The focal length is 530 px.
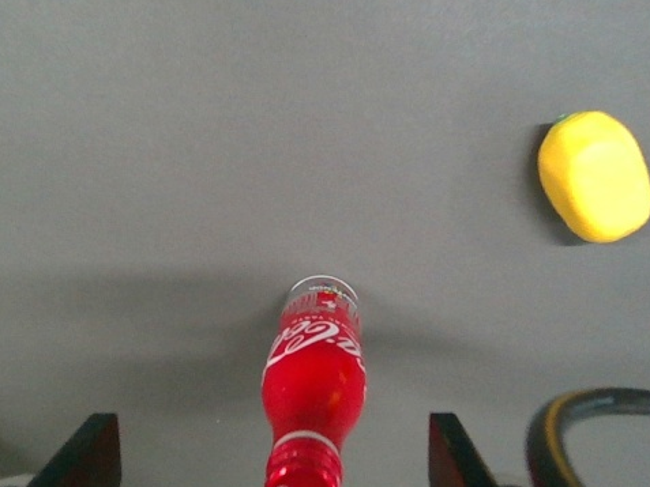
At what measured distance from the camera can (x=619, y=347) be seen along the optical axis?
369 millimetres

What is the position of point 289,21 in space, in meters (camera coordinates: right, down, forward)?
(-0.022, -0.136, 0.318)

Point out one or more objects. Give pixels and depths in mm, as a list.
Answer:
- coke bottle [315, 403]: 209 mm

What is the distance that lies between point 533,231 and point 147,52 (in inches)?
10.74

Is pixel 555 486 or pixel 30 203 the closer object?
pixel 555 486

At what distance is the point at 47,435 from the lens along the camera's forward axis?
15.07 inches

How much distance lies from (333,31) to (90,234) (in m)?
0.207

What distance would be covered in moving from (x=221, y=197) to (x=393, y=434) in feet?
0.688

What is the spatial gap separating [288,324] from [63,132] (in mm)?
199

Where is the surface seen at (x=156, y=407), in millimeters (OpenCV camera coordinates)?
(-124, 120, 377)

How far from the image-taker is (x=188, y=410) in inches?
14.89

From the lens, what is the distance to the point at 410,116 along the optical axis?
33.2 centimetres

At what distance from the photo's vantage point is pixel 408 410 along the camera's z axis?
0.379m

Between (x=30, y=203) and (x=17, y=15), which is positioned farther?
(x=30, y=203)

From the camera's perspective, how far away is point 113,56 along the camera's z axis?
322 millimetres

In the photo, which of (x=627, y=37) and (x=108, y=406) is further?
(x=108, y=406)

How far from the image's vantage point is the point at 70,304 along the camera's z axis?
0.359 metres

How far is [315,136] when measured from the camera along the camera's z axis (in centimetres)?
33.5
